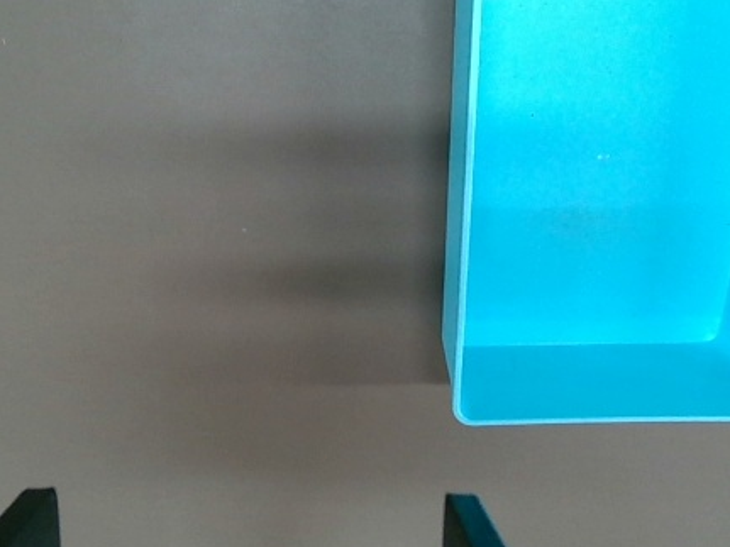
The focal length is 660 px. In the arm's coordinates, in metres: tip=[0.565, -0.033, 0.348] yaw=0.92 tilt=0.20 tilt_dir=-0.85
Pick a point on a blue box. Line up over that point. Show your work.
Blue box: at (644, 192)
Where the gripper would land: (299, 209)
Offset right in the image ≈ 0.257 m
Offset up in the image ≈ 0.013 m
Image right, in the arm's axes = (cos(yaw), sin(yaw)) = (cos(0.92), sin(0.92)) = (0.606, 0.796)
Image up, in the arm's axes = (-sin(yaw), cos(yaw)) = (-0.796, 0.606)
Move = offset right × image right + offset up × image up = 0.257 × (0.606, 0.796) + 0.013 × (-0.796, 0.606) = (0.145, 0.212) m
Goal = tip + move = (0.565, -0.033) + (0.145, 0.212) = (0.710, 0.179) m
Distance to move = √(0.145² + 0.212²) = 0.257 m
Lined up already (within 0.02 m)? 0.257 ≥ 0.02, so no
